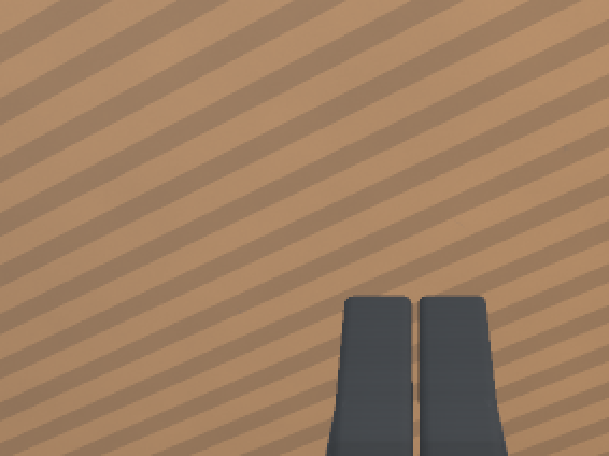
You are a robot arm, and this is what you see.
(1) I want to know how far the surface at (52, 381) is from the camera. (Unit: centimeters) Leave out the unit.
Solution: 30.7
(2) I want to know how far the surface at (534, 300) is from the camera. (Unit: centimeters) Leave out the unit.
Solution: 27.5
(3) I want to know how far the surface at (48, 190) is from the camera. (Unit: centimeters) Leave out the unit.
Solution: 26.9
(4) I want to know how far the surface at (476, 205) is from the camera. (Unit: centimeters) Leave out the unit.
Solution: 26.0
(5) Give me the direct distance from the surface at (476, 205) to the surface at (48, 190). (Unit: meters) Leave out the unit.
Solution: 0.116
